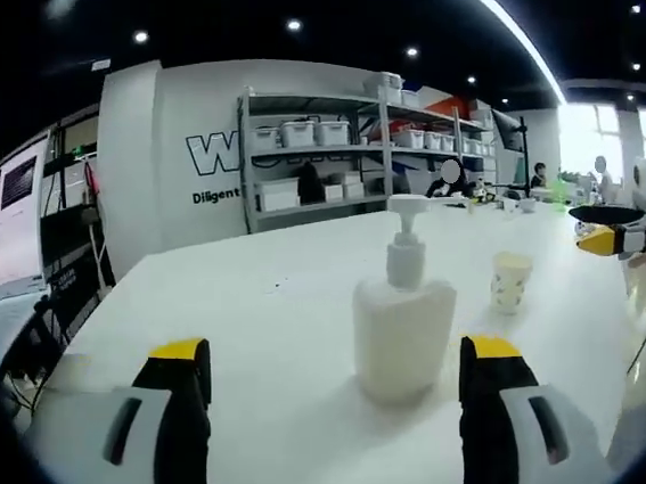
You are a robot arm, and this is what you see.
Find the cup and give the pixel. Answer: (512, 281)
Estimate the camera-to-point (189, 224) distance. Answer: 251.7 centimeters
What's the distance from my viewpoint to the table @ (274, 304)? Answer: 41.6 centimeters
